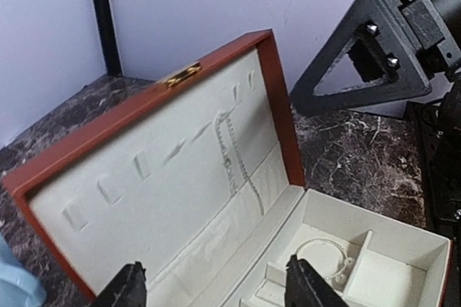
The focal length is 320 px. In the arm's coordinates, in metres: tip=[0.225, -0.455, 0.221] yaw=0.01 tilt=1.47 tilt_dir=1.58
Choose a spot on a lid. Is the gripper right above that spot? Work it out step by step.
Lid: pixel (164, 182)
Spot straight below the gripper: below the picture
Offset right in the picture ≈ -0.035 m
Offset up in the picture ≈ 0.096 m
Picture right, in the arm's axes = (cos(yaw), sin(yaw)) = (cos(0.01), sin(0.01)) = (1.000, 0.010)
Picture up, in the arm's axes = (-sin(yaw), cos(yaw)) = (-0.010, 1.000)
Move = offset right · picture right + offset up · picture up = -0.035 · (1.000, 0.010) + 0.096 · (-0.010, 1.000) = (-0.036, 0.096) m
New position = tip + move = (0.225, -0.455) + (-0.036, 0.096) = (0.189, -0.359) m
Distance to move = √((-0.036)² + 0.096²) = 0.103 m
Lined up (within 0.02 m)? 0.103 ≥ 0.02, so no
